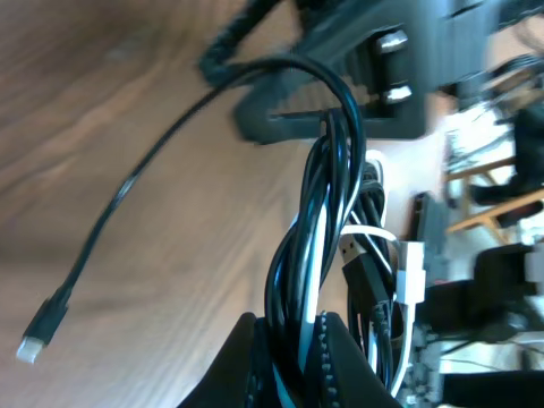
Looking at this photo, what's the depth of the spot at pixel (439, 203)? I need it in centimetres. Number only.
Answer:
59.0
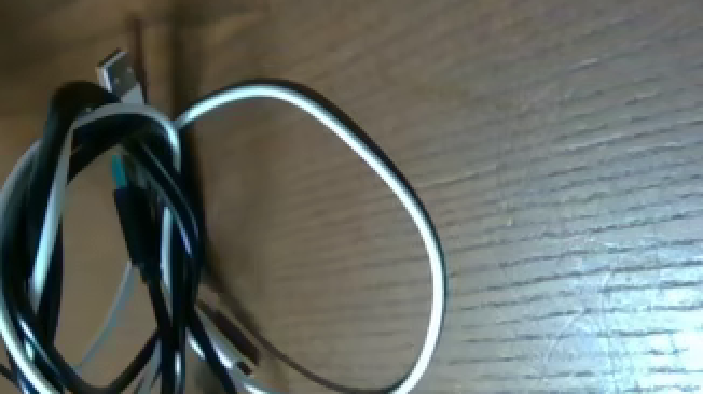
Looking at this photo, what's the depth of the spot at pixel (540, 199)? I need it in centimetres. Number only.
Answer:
17.2
